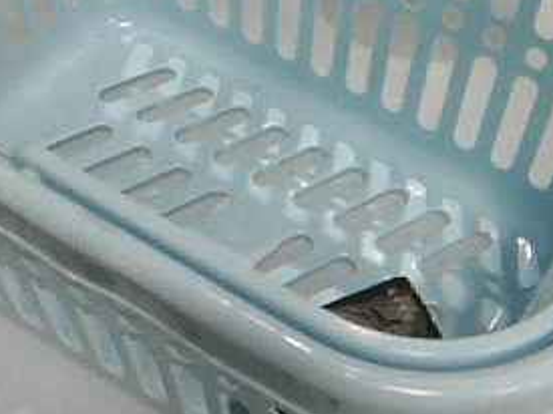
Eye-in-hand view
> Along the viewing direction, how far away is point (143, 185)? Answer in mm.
about 452 millimetres
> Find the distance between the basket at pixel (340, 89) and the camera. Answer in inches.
about 18.1 inches
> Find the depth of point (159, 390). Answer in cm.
about 37.6 centimetres
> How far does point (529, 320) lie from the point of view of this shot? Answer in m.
about 0.209 metres
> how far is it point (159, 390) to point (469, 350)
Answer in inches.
about 7.7 inches
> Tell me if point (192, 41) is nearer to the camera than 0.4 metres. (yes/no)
no
